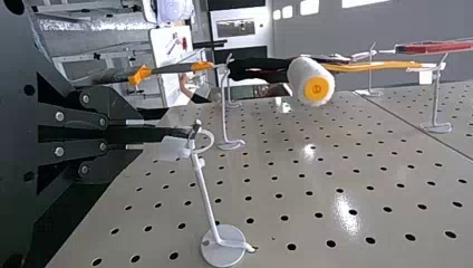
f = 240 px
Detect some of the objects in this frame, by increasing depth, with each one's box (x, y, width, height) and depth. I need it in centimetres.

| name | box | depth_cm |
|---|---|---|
| white metal hook | [187, 128, 70, 139] | 17.9 |
| white paint roller | [288, 57, 47, 50] | 23.2 |
| white metal hook | [421, 54, 32, 80] | 32.3 |
| white metal hook | [219, 69, 26, 82] | 33.1 |
| red tool | [395, 40, 78, 15] | 41.0 |

